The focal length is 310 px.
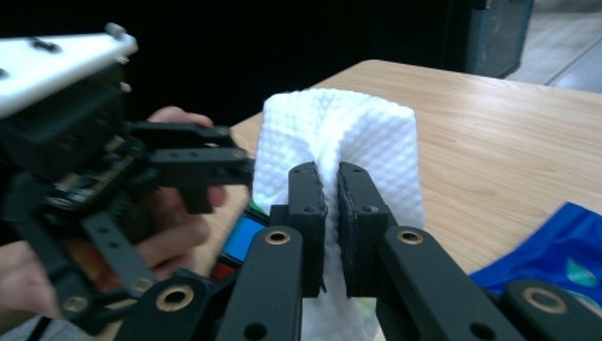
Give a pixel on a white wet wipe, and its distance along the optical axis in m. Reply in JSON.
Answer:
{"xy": [341, 134], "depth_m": 0.107}

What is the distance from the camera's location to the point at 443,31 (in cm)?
122.8

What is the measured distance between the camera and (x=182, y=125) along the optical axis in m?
0.174

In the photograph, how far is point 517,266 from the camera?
206 millimetres

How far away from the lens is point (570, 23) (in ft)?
7.517

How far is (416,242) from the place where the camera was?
0.222 feet

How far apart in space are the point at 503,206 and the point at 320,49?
3.956 ft

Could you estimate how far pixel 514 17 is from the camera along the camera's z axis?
1526mm

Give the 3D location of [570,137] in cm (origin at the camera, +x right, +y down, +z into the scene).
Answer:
(29.4, -3.6, 33.3)

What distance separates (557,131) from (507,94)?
0.104 meters

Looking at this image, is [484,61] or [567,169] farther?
[484,61]

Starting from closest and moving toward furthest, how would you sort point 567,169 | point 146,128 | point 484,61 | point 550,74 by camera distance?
1. point 146,128
2. point 567,169
3. point 484,61
4. point 550,74

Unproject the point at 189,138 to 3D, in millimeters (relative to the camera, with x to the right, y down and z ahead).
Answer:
(-62, -18, 174)

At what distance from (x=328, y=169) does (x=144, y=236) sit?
133mm

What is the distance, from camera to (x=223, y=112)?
3.778ft

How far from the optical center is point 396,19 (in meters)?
1.307

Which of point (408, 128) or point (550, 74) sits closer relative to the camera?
point (408, 128)

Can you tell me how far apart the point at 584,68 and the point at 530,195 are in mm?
2085
